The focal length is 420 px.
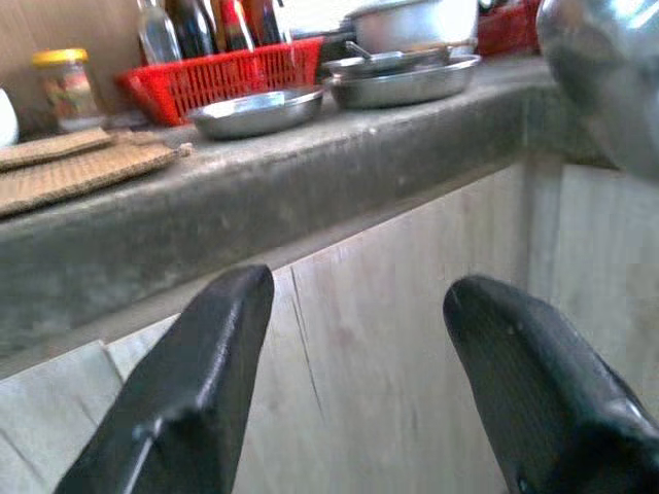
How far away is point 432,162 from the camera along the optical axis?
16.17 inches

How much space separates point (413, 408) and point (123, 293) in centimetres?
37.5

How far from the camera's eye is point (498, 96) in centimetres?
43.4

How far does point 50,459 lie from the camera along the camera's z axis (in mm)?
304

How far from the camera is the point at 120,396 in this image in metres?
0.061

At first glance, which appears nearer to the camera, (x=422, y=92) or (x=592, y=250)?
(x=422, y=92)

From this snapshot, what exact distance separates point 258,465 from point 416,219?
288mm

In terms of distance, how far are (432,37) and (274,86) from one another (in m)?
0.256

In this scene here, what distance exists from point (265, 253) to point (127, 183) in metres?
0.114

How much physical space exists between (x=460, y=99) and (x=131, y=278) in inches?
13.74

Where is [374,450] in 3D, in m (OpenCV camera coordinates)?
(0.051, 0.247, 0.505)

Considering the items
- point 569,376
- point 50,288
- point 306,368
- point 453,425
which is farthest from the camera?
point 453,425

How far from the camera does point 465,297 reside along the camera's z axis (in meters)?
0.095

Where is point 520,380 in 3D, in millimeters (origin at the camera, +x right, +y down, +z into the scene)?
(31, 22, 69)

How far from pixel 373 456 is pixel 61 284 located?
0.401 m

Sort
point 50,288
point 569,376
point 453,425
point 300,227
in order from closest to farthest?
1. point 569,376
2. point 50,288
3. point 300,227
4. point 453,425

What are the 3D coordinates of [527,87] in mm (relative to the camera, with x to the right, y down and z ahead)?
(211, -171, 451)

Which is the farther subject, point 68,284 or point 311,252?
point 311,252

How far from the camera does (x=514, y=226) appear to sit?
51.7 centimetres

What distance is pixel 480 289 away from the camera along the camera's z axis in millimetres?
90

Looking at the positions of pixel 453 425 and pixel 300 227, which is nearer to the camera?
pixel 300 227

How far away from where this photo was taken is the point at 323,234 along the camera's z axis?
368 millimetres

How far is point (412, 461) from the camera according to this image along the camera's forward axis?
1.835 feet
